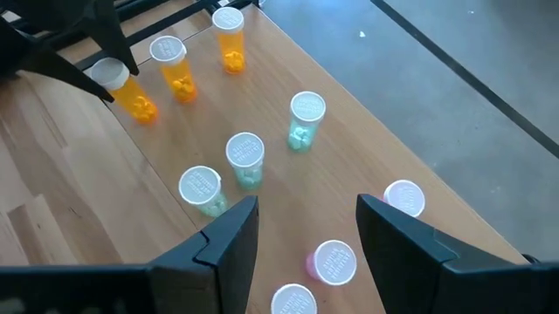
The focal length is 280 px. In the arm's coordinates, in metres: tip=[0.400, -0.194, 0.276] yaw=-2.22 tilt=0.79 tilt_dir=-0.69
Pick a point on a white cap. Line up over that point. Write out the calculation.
White cap: pixel (404, 196)
Where the gripper would land: (292, 249)
Offset right in the picture ≈ 0.071 m
Offset up in the picture ≈ 0.027 m
Picture right, in the arm's axes = (cos(yaw), sin(yaw)) = (cos(-2.22), sin(-2.22)) = (-0.605, -0.797)
Picture up, in the arm's axes = (-sin(yaw), cos(yaw)) = (0.797, -0.605)
Move = offset right × picture right + offset up × picture up = 0.071 × (-0.605, -0.797) + 0.027 × (0.797, -0.605) = (-0.021, -0.073) m
Target = tip + move = (0.400, -0.194) + (-0.021, -0.073) = (0.379, -0.267) m
Length of the move = √((-0.021)² + (-0.073)²) = 0.076 m
Already lined up (within 0.02 m)? 0.076 ≥ 0.02, so no
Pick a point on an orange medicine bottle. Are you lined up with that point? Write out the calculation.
Orange medicine bottle: pixel (111, 77)
Where the gripper would land: (292, 249)
Offset right in the picture ≈ -0.142 m
Offset up in the picture ≈ 0.117 m
Picture right, in the arm's axes = (cos(yaw), sin(yaw)) = (cos(-2.22), sin(-2.22)) = (-0.605, -0.797)
Picture up, in the arm's axes = (-sin(yaw), cos(yaw)) = (0.797, -0.605)
Move = offset right × picture right + offset up × picture up = -0.142 × (-0.605, -0.797) + 0.117 × (0.797, -0.605) = (0.179, 0.042) m
Target = tip + move = (0.400, -0.194) + (0.179, 0.042) = (0.579, -0.152) m
Length of the move = √(0.179² + 0.042²) = 0.184 m
Lined up (within 0.02 m)? 0.184 ≥ 0.02, so no
